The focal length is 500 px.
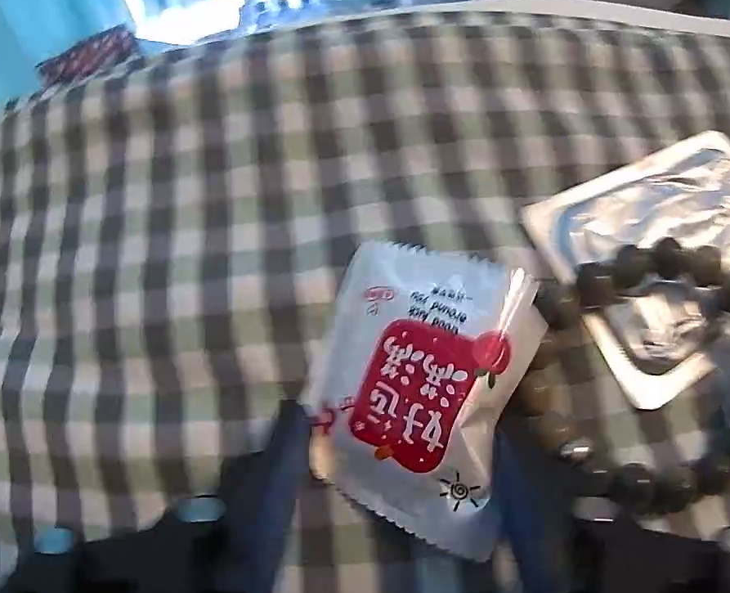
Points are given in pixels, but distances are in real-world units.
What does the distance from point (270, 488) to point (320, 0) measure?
1315 millimetres

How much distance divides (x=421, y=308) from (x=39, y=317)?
0.409 ft

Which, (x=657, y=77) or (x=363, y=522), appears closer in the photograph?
(x=363, y=522)

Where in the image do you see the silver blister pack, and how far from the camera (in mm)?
(676, 234), 129 mm

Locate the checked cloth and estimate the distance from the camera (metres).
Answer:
[128,234], 0.150 metres

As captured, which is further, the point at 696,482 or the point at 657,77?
the point at 657,77

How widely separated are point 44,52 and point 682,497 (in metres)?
1.59

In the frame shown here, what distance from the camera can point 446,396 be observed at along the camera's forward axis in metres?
0.10

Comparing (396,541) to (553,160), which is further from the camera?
(553,160)

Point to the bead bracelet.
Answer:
(664,373)

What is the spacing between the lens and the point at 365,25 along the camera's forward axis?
17.2 centimetres

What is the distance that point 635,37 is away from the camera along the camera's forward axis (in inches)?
6.36

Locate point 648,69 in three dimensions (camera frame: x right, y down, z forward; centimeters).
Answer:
(10.7, -8.6, 15.6)

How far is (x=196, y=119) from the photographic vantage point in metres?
0.16

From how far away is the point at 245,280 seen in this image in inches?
5.51

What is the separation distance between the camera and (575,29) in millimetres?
167

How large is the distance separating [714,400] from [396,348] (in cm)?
8.8

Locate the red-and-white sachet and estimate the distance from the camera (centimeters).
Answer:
(427, 389), 10.8 centimeters

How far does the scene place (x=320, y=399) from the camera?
0.12 metres

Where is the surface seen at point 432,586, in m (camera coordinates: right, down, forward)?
(0.015, 0.068, 0.103)

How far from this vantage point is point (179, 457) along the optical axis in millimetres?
121
